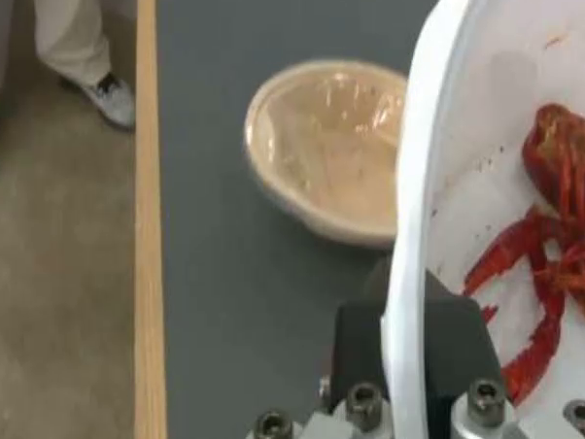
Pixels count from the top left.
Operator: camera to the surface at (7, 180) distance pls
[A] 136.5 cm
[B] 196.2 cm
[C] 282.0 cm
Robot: A
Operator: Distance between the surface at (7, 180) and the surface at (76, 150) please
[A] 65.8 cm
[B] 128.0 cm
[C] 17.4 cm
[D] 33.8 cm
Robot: C
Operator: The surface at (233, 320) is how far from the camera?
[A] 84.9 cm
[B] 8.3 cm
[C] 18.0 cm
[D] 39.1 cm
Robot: D
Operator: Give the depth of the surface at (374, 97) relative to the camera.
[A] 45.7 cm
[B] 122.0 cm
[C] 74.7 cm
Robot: A
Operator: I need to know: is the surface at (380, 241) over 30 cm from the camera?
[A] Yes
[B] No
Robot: A
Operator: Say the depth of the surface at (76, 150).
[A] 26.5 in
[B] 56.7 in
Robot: B
